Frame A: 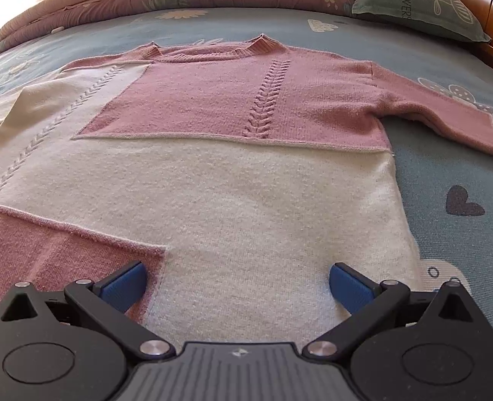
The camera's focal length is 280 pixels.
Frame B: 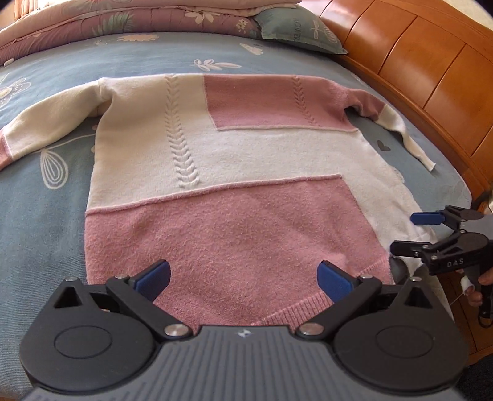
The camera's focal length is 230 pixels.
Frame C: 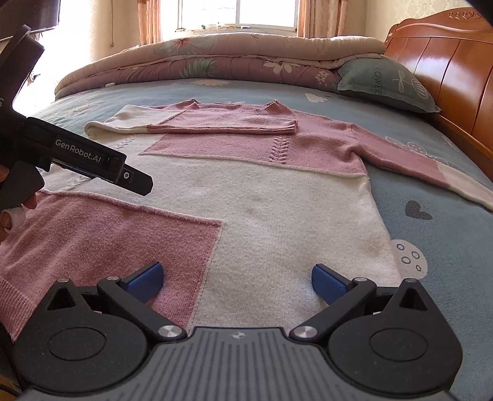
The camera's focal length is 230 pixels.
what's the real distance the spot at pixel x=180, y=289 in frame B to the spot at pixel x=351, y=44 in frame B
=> 120 centimeters
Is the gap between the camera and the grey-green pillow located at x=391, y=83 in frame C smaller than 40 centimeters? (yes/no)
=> no
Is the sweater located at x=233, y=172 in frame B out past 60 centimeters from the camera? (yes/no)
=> no
